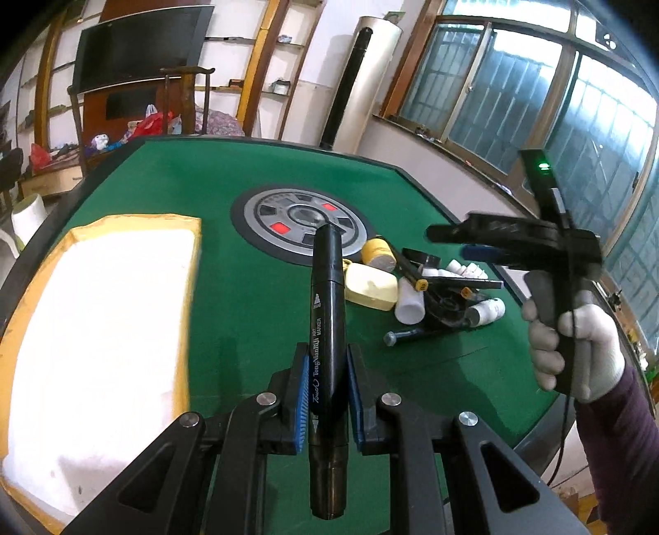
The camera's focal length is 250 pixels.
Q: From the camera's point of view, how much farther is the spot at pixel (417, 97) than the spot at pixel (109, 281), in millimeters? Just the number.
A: 1452
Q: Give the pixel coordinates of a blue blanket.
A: not in frame
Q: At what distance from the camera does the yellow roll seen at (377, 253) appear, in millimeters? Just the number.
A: 302
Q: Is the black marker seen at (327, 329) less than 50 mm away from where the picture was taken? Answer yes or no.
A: no
